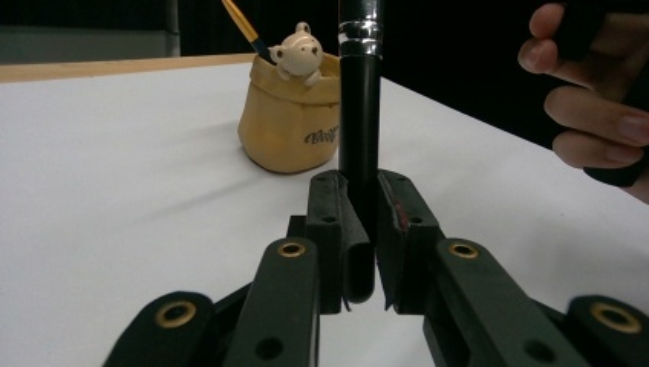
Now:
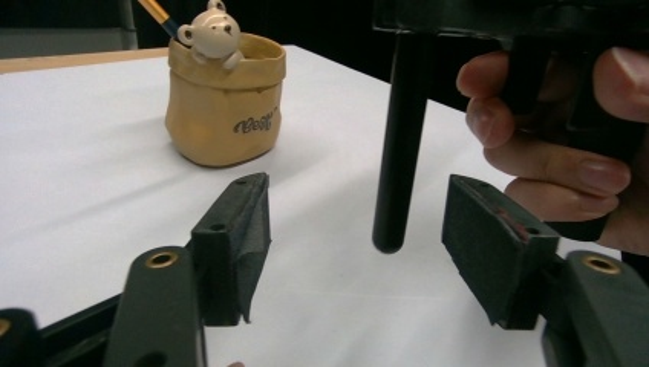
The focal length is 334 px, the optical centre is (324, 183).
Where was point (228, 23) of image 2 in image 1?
[315, 45]
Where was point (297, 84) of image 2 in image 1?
hidden
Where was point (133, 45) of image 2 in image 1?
[176, 47]
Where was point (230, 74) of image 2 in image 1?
[309, 90]
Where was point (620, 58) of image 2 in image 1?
out of view
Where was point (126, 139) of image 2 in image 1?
[201, 143]
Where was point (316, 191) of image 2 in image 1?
hidden
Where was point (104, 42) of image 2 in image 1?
[151, 43]
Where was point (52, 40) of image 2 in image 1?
[105, 41]
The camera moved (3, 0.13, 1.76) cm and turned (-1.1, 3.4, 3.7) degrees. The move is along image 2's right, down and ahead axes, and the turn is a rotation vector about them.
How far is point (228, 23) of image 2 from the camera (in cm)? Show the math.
In image 1: (315, 45)
Lens distortion: small
Without the rotation = (315, 45) rotated by (1.1, -3.4, -3.7) degrees = (286, 38)
Parallax in x = 286 - 228 = 58 px
Pixels from centre = 286 - 324 = -38 px
Depth = (focal length · move right - pixels from centre · move ahead) / parallax = (334 · 3 - (-38) · 1.76) / 58 = (1002 - (-66.88)) / 58 = 1068.88 / 58 = 18.4 cm
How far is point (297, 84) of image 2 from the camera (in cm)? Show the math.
In image 1: hidden, so can't triangulate
Depth by eye ≈ 42.0 cm
